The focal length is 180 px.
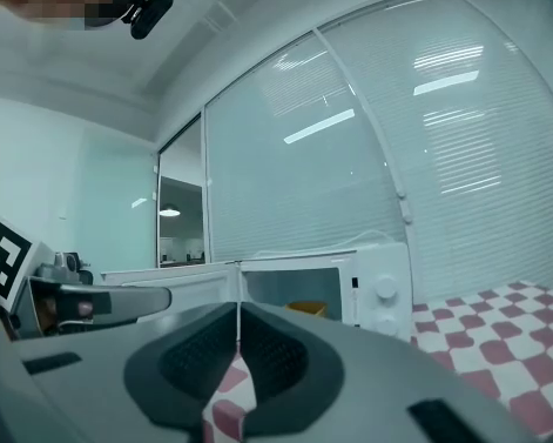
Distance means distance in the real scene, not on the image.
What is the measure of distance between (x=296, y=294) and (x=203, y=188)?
0.937 metres

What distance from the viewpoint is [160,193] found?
1.675m

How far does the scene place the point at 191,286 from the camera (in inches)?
15.09

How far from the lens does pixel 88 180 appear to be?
3.396 feet

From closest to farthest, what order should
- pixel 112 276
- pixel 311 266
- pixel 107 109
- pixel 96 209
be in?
pixel 112 276 < pixel 311 266 < pixel 96 209 < pixel 107 109

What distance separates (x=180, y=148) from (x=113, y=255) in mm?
1281

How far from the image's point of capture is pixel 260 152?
987 mm

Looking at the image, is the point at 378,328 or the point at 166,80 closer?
the point at 378,328

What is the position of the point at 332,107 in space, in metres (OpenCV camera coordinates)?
(0.300, -0.555, 0.799)

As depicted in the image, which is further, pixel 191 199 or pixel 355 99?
pixel 191 199

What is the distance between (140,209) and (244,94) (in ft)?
4.796

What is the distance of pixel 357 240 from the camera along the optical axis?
0.715 meters

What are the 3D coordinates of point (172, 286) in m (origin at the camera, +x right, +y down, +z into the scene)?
(-0.226, 0.148, 0.337)

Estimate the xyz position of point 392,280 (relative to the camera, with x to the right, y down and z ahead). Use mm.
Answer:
(209, 102, 294)

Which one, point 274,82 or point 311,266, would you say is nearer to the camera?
point 311,266

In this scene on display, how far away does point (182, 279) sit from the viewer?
358 mm

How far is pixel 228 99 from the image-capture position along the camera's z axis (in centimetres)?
117.8

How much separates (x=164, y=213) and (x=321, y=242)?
5.432ft

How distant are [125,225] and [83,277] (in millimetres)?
661

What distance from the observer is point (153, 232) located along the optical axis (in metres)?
1.533

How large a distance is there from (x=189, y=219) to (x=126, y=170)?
35.52 inches

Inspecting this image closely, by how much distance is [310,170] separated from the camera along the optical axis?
0.835 metres

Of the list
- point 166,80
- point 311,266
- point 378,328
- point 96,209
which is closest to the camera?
point 378,328
